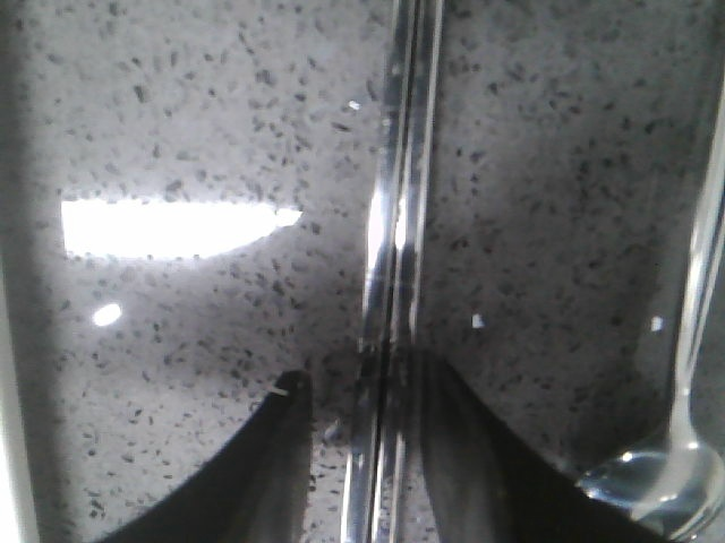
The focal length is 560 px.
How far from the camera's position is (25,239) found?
11.8 centimetres

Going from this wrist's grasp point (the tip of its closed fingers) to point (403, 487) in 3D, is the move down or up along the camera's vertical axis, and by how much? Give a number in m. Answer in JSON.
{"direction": "down", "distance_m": 0.023}

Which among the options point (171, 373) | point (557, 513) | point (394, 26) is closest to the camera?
point (557, 513)

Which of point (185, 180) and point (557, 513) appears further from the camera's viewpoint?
point (185, 180)

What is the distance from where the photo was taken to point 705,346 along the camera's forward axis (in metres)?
0.125

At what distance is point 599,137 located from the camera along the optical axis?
112 millimetres

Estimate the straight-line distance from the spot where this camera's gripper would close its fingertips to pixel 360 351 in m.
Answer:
0.014

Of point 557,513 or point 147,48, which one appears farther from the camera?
point 147,48

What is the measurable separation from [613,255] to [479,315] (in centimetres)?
3.1

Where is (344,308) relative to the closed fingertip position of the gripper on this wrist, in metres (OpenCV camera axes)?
(-0.006, -0.021, 0.006)

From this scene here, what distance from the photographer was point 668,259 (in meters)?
0.119

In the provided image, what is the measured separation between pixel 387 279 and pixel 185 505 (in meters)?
0.063

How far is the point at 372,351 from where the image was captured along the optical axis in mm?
124

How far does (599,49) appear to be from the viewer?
10.8 centimetres

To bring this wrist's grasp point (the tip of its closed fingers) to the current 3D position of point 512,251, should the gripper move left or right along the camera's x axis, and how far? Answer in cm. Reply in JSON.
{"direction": "right", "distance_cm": 3.0}

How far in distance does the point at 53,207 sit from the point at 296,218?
50 millimetres

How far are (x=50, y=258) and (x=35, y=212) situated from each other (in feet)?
0.033

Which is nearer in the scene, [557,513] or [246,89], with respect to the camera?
[557,513]

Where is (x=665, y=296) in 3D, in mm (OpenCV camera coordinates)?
(66, 8, 121)

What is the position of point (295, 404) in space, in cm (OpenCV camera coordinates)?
(-1.1, 2.5, 9.6)

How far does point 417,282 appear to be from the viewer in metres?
0.120

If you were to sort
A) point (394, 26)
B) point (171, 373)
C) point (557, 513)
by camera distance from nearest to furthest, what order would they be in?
1. point (557, 513)
2. point (394, 26)
3. point (171, 373)

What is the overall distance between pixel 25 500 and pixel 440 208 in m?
0.113

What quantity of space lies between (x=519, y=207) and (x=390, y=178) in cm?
2.8

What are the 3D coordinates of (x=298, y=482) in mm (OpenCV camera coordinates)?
(-10, 38, 96)

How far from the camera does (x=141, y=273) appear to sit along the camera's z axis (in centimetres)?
12.0

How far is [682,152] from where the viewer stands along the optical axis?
113 mm
